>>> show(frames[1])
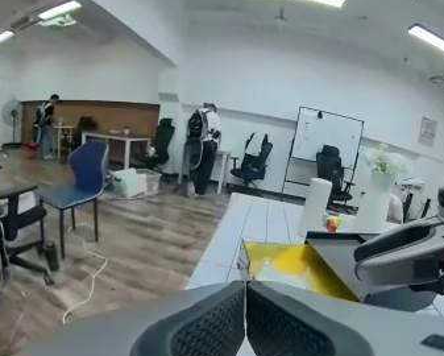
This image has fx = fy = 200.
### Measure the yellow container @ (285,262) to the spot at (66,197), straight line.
The direct distance between the yellow container @ (285,262) and the spot at (66,197) works out to 5.5 feet.

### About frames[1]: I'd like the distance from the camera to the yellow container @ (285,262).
The yellow container @ (285,262) sits 1.3 feet from the camera.

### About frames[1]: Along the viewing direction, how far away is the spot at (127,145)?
The spot at (127,145) lies at roughly 11.4 feet from the camera.

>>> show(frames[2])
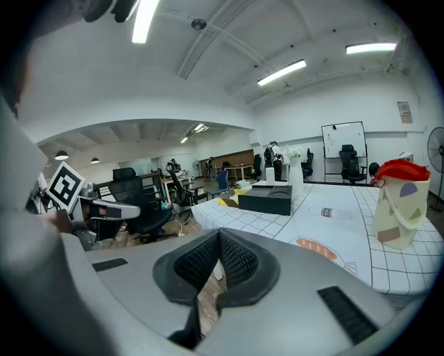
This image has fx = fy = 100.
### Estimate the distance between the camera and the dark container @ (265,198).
From the viewpoint of this photo, the dark container @ (265,198) is 1.5 feet away.

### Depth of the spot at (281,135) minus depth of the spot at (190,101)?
Measured from the camera, the spot at (281,135) sits behind the spot at (190,101) by 3.0 feet.

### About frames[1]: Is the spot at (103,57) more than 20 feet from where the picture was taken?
nope

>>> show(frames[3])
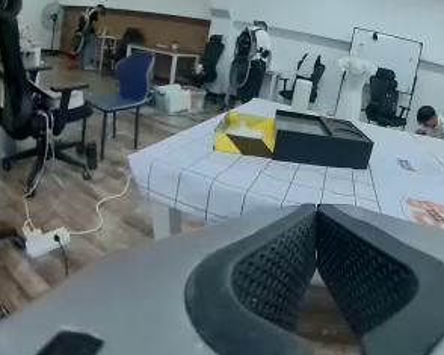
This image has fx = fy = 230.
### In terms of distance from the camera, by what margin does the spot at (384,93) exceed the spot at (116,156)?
Measured from the camera, the spot at (384,93) sits behind the spot at (116,156) by 1.5 feet.

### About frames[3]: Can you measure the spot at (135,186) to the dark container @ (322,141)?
The vector from the spot at (135,186) to the dark container @ (322,141) has a length of 4.9 feet.

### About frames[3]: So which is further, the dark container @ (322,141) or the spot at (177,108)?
Of the dark container @ (322,141) and the spot at (177,108), the more distant from the viewpoint is the spot at (177,108).

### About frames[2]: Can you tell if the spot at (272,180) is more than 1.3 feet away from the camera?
yep

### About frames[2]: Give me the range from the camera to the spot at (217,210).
Seen from the camera, the spot at (217,210) lies at a depth of 1.9 feet.

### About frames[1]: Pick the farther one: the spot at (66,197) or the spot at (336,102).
Out of the spot at (66,197) and the spot at (336,102), the one further from the camera is the spot at (336,102).

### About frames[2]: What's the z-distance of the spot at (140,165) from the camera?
Measured from the camera, the spot at (140,165) is 17.4 feet away.

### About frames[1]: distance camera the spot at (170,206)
The picture puts the spot at (170,206) at a depth of 8.6 feet.

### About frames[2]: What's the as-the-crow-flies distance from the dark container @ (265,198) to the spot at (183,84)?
The Euclidean distance from the dark container @ (265,198) to the spot at (183,84) measures 10.8 feet.

